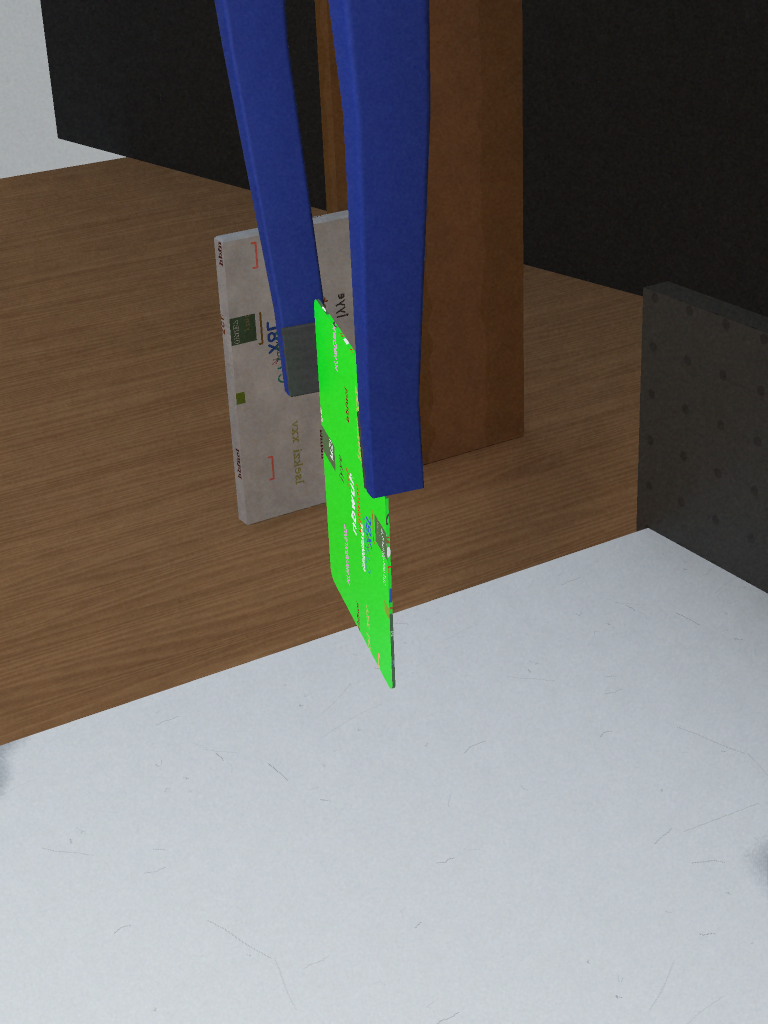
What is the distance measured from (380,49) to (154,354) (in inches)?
125.60

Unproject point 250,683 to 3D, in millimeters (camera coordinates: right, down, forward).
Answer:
(-76, 97, 917)

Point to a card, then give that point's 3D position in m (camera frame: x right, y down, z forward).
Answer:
(351,501), at (-0.008, -0.003, 0.407)

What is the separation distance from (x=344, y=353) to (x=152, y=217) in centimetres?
418.9

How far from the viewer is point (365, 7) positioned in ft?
0.977

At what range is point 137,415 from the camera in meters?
3.134

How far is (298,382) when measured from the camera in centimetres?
42.4

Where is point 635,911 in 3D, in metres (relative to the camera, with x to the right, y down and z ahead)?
(0.113, 0.180, 0.727)

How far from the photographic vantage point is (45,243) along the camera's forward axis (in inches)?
167.73

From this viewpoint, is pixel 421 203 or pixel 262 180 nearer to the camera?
pixel 421 203

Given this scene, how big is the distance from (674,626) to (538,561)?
1.559 meters

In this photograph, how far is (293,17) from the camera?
428.5 cm

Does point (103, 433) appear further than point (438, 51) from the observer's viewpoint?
Yes

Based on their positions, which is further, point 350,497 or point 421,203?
point 350,497

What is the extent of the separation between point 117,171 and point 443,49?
8.404ft

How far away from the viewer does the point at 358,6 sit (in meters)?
0.297

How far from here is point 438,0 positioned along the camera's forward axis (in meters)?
2.545

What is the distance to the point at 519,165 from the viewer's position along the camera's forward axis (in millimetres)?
2738
